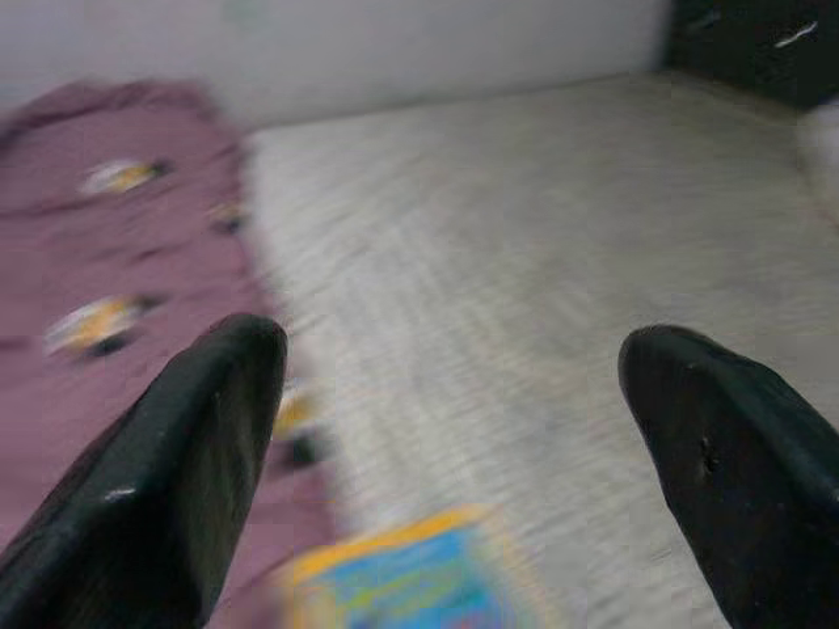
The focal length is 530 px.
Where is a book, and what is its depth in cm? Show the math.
Pixel: (441, 570)
Edge pixels: (286, 568), (522, 568)
Span in the image = 522 − 286 = 236 px
Physical span ≈ 18.1 cm
Distance = focal length × physical span / span in the image = 530 × 18.1 / 236 = 40.6 cm
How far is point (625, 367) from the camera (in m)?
0.102
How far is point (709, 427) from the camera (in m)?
0.074
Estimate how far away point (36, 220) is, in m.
0.863
